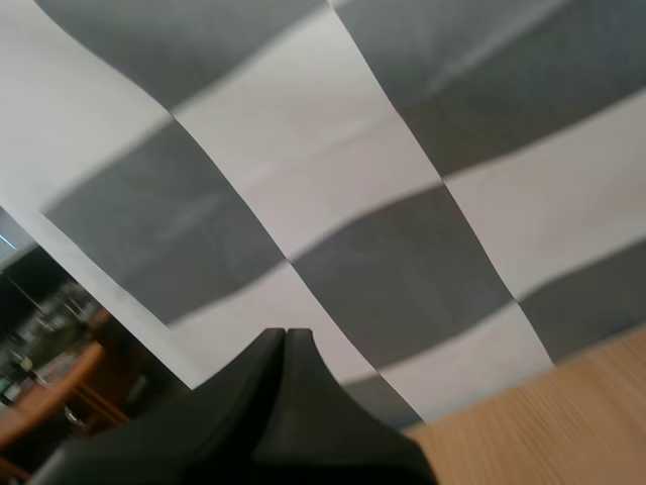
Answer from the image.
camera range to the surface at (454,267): 37 cm
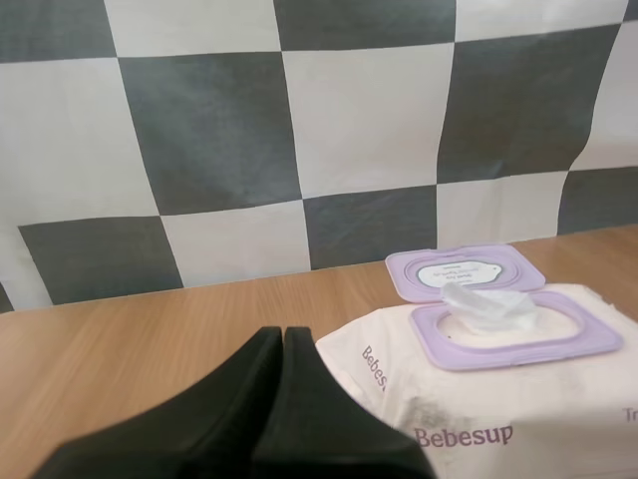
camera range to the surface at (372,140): 41 cm
